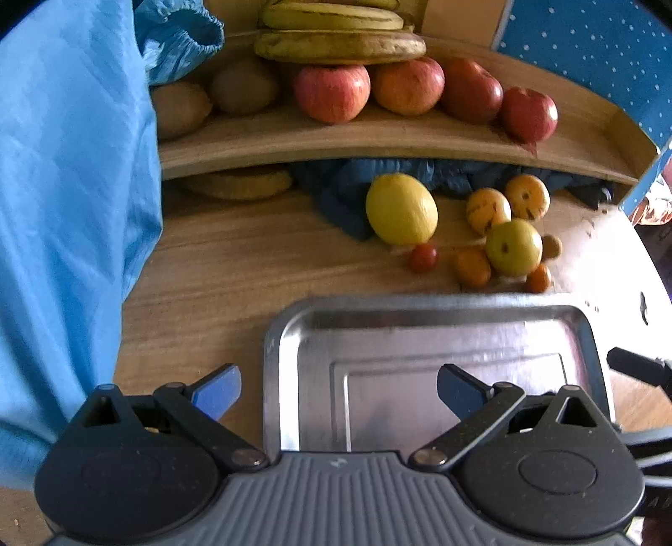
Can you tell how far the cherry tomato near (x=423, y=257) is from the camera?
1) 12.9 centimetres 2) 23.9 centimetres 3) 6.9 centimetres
2) 23.9 centimetres

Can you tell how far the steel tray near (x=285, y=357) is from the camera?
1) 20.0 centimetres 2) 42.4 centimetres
1) 20.0 centimetres

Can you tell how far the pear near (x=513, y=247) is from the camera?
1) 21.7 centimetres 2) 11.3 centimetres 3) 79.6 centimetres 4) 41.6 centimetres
1) 21.7 centimetres

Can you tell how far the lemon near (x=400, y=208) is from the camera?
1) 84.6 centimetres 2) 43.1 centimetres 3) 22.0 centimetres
3) 22.0 centimetres

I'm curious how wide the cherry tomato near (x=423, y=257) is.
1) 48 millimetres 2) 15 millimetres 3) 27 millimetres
3) 27 millimetres

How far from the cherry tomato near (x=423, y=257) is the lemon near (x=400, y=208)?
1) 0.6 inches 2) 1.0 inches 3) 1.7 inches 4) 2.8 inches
3) 1.7 inches

